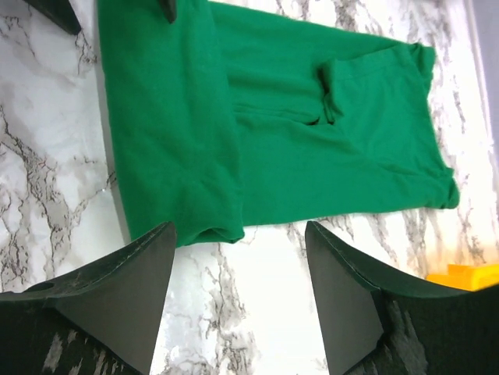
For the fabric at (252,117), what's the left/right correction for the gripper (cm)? 0.8 right
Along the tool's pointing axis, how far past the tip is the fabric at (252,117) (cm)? 14.1
